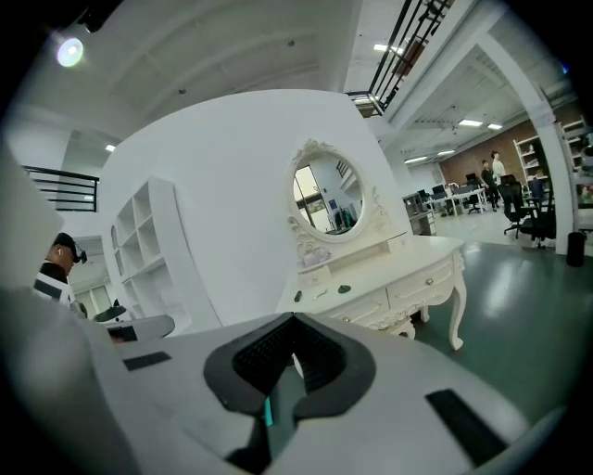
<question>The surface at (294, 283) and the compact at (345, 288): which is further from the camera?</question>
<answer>the surface at (294, 283)</answer>
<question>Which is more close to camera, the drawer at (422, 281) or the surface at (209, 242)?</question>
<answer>the drawer at (422, 281)</answer>
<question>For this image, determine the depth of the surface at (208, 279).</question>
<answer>around 999 millimetres</answer>
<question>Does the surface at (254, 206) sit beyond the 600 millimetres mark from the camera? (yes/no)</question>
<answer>yes</answer>
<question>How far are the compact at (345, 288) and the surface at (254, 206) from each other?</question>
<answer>around 759 millimetres</answer>
